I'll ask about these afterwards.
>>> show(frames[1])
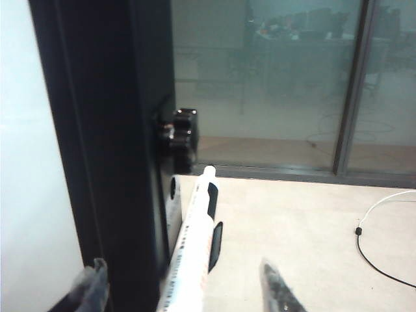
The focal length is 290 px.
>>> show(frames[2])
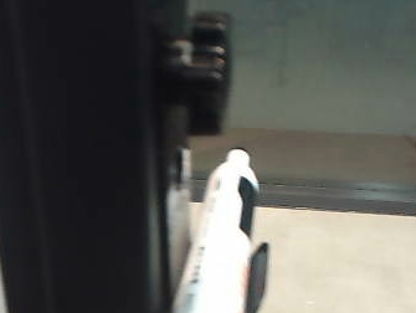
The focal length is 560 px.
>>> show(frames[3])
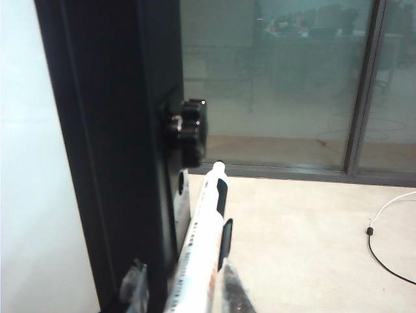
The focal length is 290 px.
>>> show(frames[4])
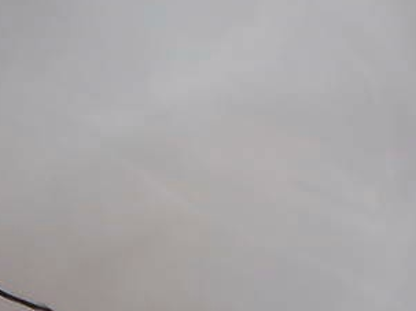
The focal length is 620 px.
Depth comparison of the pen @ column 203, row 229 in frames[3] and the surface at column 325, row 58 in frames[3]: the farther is the surface at column 325, row 58 in frames[3].
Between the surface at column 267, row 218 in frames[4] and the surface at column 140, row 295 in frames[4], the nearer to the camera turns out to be the surface at column 267, row 218 in frames[4].
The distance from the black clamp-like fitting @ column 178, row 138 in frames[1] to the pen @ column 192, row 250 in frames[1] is 2 inches.
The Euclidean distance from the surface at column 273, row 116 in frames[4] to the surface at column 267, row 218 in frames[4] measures 1 inch.
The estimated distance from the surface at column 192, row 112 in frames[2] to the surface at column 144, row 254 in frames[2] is 1 inch.
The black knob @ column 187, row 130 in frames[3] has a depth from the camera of 3 inches.
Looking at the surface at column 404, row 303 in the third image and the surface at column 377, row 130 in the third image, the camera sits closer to the surface at column 404, row 303 in the third image.
